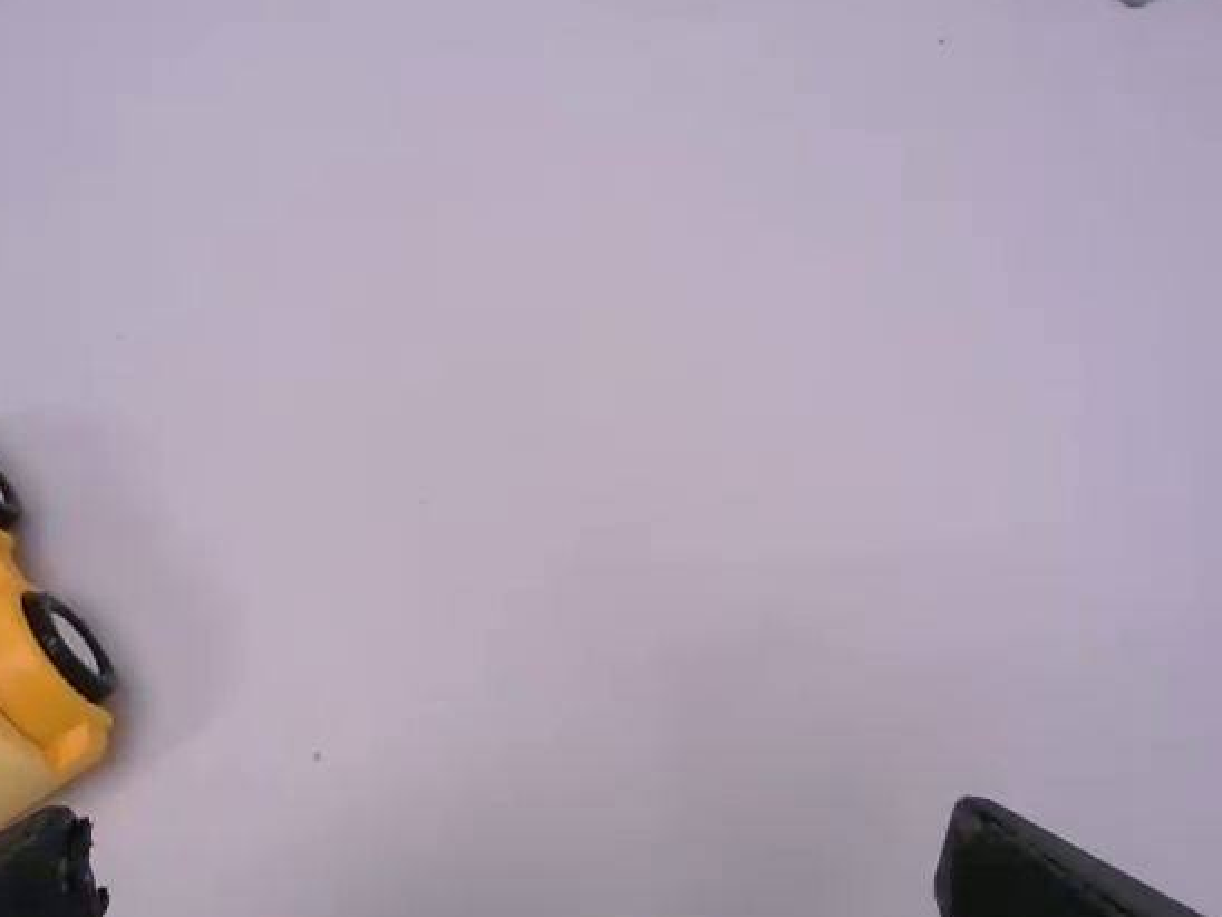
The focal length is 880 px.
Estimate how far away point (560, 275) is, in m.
0.234
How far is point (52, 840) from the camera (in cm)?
8.7
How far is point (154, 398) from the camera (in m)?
0.219
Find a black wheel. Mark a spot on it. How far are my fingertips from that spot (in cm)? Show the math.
Where the fingertips would meet: at (517, 853), depth: about 9.5 cm
Black wheel: at (70, 645), depth: about 18.1 cm
Forward = object depth - fingertip depth = 18.1 - 9.5 = 8.6 cm
Right of the fingertips: about -9.2 cm
Down from the fingertips: about -1.1 cm
Total distance = sqrt(forward^2 + right^2 + down^2) = sqrt(8.6^2 + (-9.2)^2 + (-1.1)^2) = 12.6 cm
